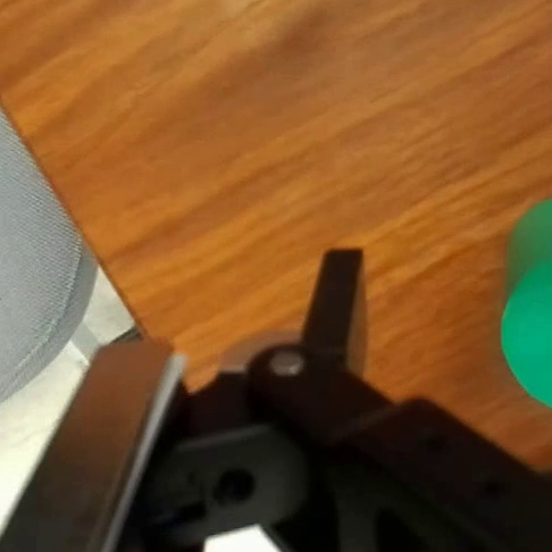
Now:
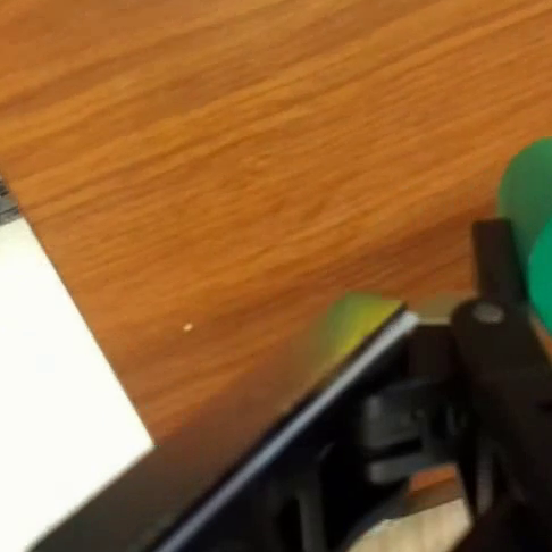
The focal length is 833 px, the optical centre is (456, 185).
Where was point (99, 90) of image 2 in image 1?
[261, 209]
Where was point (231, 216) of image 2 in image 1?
[445, 362]
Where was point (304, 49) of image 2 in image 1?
[531, 120]
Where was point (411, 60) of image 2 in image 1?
out of view
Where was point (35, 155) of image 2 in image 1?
[185, 304]
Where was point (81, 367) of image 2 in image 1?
hidden
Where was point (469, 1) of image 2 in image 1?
out of view
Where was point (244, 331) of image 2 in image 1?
hidden
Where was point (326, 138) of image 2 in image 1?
out of view
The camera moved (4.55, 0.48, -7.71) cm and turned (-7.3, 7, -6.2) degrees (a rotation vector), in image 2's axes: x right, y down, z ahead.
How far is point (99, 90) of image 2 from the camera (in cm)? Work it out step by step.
Same point in image 1: (261, 209)
Lens distortion: small
With the camera's turn undone = (261, 209) rotated by (7.3, -7, 6.2) degrees = (153, 74)
Disparity in x = 153 - 99 = 54 px
Pixels from centre = 153 - 456 = -303 px
Depth = (focal length * move right - pixels from centre * move ahead) / disparity = (833 * 4.55 - (-303) * (-7.71)) / 54 = (3790.15 - 2336.13) / 54 = 1454.02 / 54 = 26.9 cm
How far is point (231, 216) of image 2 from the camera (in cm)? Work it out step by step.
Same point in image 1: (445, 362)
Lens distortion: small
With the camera's turn undone = (445, 362) rotated by (7.3, -7, 6.2) degrees = (330, 247)
Disparity in x = 330 - 231 = 99 px
Pixels from centre = 330 - 456 = -126 px
Depth = (focal length * move right - pixels from centre * move ahead) / disparity = (833 * 4.55 - (-126) * (-7.71)) / 99 = (3790.15 - 971.46) / 99 = 2818.69 / 99 = 28.5 cm
